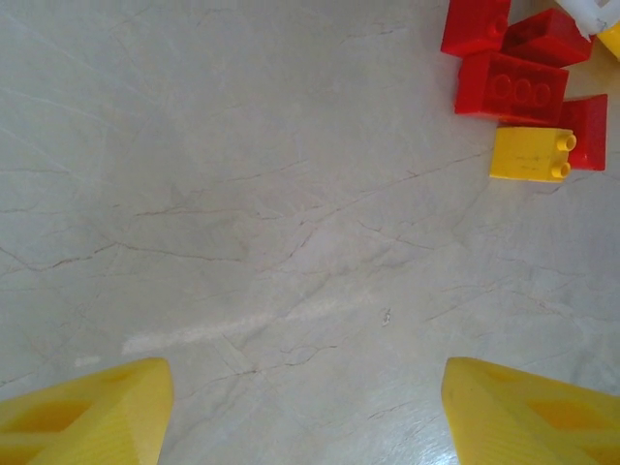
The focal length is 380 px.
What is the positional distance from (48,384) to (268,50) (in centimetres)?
18.9

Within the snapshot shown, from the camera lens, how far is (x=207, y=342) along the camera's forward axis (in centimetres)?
20.2

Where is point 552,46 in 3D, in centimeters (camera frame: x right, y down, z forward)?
(13.7, -10.3, 20.7)

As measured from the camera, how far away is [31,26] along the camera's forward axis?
0.480 ft

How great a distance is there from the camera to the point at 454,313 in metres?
0.265

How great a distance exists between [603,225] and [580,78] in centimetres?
12.1

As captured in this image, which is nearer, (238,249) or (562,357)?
(238,249)

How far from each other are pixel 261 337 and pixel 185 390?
0.049 metres

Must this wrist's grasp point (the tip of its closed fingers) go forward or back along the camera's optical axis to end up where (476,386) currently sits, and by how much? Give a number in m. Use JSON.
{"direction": "back", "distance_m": 0.017}

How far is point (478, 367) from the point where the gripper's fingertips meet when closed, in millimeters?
39

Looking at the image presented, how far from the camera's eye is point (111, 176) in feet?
0.552

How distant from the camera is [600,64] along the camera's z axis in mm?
262

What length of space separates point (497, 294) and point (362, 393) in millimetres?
122

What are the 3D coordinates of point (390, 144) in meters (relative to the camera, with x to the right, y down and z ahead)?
(0.049, -0.051, 0.216)

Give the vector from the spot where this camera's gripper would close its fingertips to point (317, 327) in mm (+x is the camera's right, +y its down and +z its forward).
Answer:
(7, 21, 133)

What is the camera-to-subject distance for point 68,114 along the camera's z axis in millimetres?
157

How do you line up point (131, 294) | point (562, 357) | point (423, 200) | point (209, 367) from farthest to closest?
point (562, 357)
point (423, 200)
point (209, 367)
point (131, 294)

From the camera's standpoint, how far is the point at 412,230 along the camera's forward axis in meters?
0.235

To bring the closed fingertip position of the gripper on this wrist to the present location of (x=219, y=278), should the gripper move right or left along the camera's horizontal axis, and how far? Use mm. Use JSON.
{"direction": "left", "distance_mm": 45}

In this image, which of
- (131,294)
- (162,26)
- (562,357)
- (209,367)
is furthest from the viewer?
(562,357)

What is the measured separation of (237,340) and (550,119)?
22.4 cm

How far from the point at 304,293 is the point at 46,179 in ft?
0.446

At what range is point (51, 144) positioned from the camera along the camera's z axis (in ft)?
0.516

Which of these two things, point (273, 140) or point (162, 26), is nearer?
point (162, 26)

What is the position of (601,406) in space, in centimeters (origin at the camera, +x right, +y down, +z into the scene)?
(5.2, 3.0, 6.6)

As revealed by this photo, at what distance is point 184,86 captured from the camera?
0.561 ft

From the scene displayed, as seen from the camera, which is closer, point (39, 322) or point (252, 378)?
point (39, 322)
